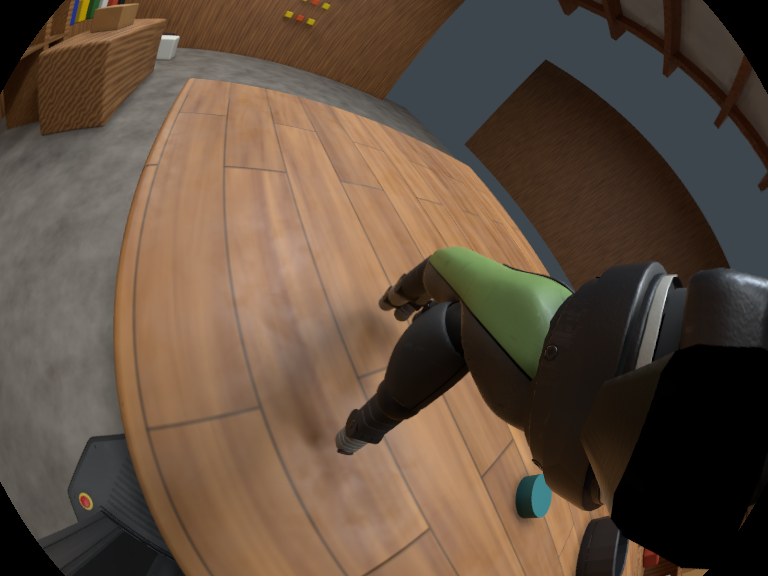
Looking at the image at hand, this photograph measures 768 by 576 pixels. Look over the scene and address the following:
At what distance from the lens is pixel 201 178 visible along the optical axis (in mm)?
206

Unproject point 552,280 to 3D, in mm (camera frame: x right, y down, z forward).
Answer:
(54, -2, 71)

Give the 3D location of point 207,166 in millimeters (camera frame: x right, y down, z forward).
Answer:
(-195, -134, 218)

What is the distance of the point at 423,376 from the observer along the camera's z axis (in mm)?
90

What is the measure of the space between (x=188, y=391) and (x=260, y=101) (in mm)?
488

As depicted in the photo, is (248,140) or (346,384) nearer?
(346,384)

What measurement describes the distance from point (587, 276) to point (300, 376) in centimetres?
732.3

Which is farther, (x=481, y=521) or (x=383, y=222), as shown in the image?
(x=383, y=222)

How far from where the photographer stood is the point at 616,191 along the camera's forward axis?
14.126ft

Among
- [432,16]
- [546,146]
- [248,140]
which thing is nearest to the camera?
[248,140]

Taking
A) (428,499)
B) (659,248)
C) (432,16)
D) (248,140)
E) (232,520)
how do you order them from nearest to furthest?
(232,520)
(428,499)
(248,140)
(432,16)
(659,248)

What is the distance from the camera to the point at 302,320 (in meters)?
0.20

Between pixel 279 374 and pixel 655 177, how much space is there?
7921mm

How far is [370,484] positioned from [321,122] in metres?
0.55

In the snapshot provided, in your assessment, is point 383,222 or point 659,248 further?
point 659,248

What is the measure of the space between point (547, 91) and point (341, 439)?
9.08 meters

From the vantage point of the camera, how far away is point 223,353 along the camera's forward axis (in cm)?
14.7

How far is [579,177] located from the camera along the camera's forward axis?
5.02m

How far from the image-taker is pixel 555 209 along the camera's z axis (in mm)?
5699

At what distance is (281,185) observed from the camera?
26.7 cm

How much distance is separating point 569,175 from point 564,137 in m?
1.15

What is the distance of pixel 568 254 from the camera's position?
5.58m

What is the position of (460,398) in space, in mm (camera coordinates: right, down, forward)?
(79, 114, 243)
